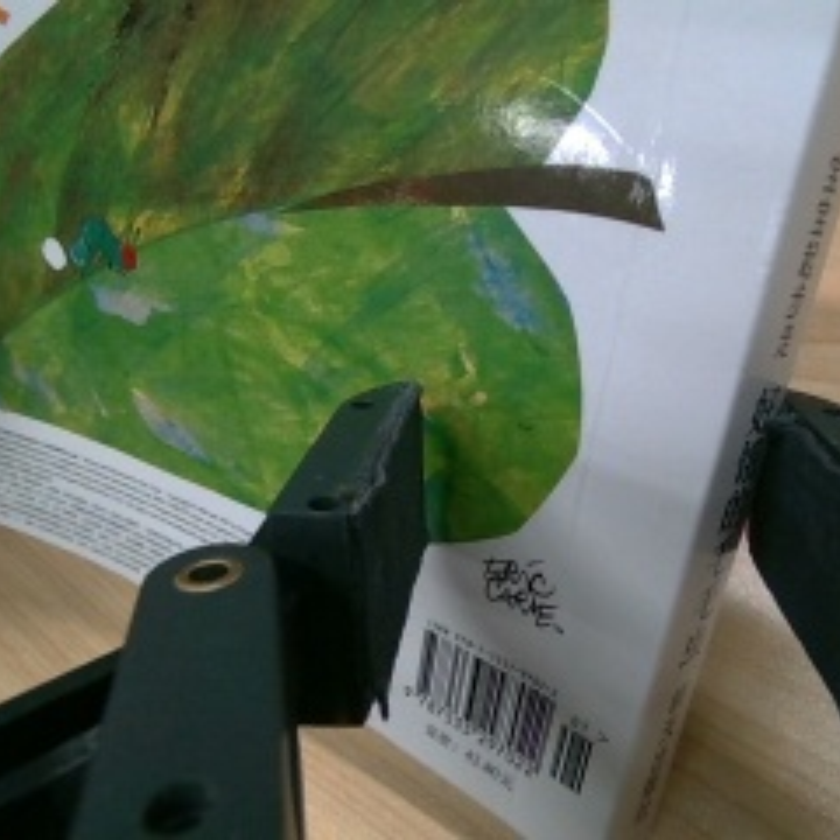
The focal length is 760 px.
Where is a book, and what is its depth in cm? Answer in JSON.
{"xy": [246, 211], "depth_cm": 10.4}
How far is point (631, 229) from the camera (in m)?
0.078
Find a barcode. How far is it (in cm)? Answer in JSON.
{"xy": [481, 694], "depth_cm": 10.1}
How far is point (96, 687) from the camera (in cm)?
6.5
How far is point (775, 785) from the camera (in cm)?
11.8
